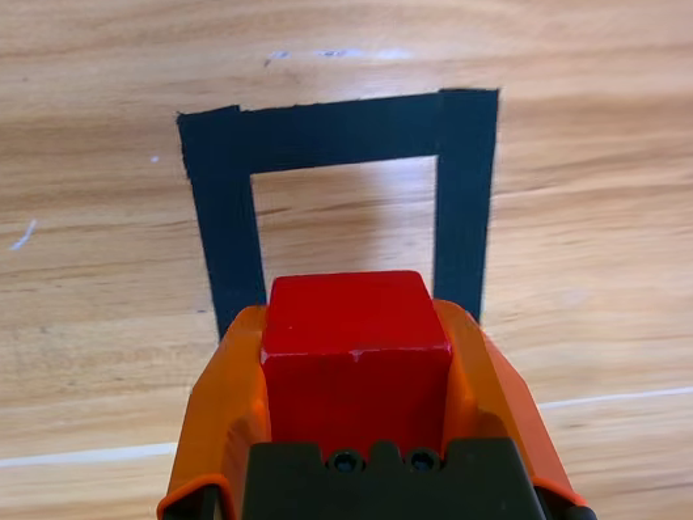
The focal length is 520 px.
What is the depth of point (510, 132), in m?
0.17
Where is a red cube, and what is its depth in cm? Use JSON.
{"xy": [355, 349], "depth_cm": 10.6}
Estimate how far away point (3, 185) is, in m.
0.17
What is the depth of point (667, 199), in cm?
18.5
